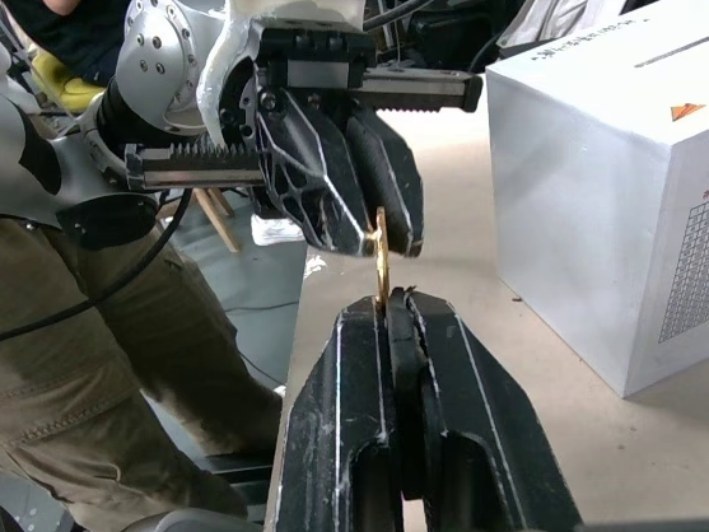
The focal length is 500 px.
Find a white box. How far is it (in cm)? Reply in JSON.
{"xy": [624, 200], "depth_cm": 19.7}
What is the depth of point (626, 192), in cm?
19.4
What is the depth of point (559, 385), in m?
0.27
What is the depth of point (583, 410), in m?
0.25
